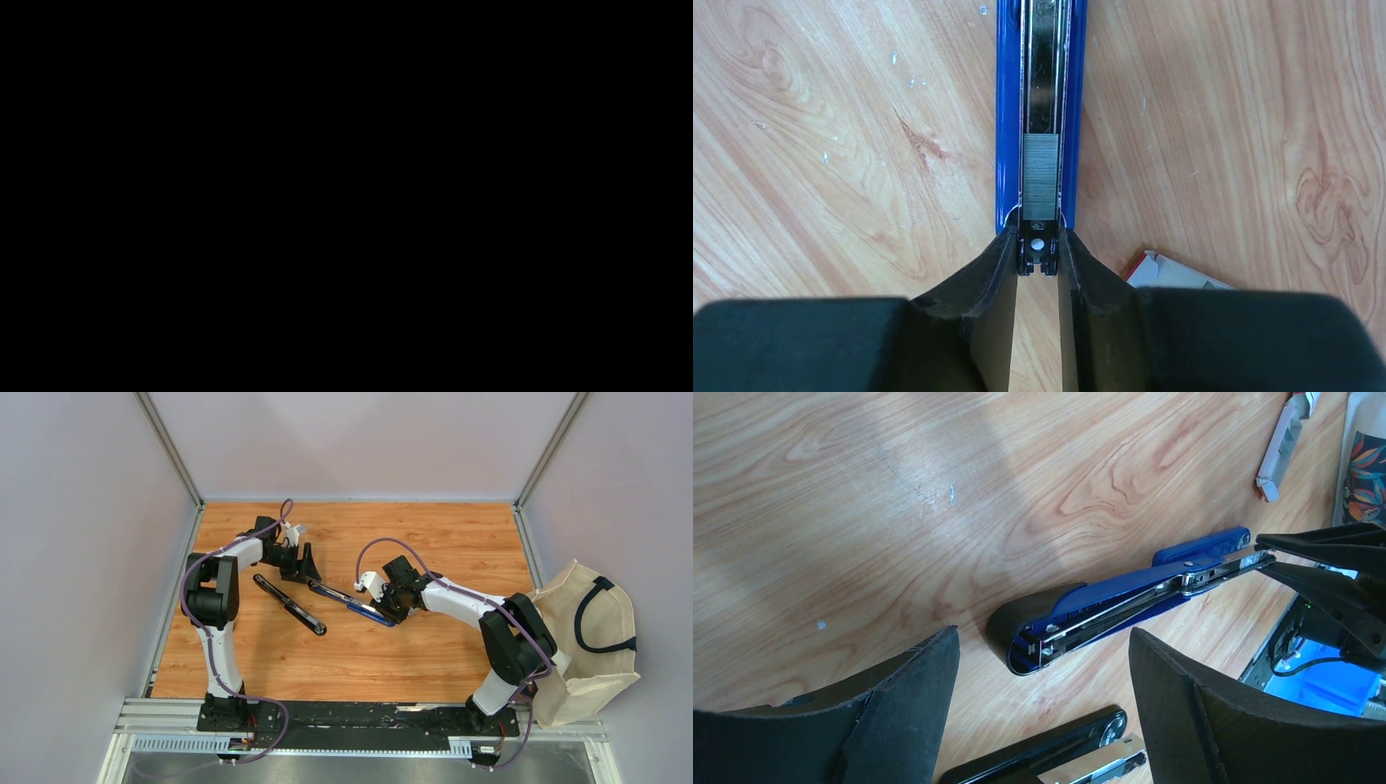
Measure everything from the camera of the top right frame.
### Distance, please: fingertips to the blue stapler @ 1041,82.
around 6.5 centimeters

